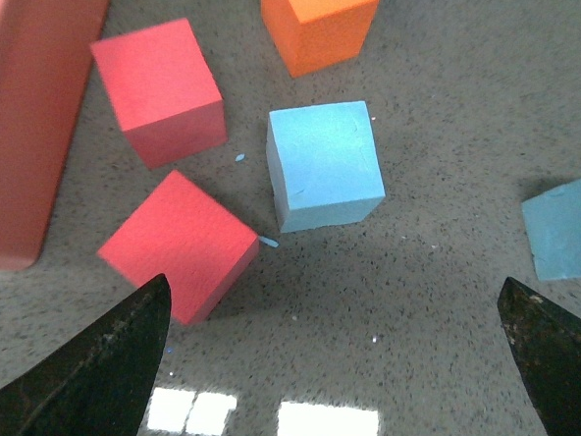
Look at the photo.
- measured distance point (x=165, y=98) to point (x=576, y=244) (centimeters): 26.5
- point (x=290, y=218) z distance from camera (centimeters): 22.8
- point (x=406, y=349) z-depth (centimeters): 25.7
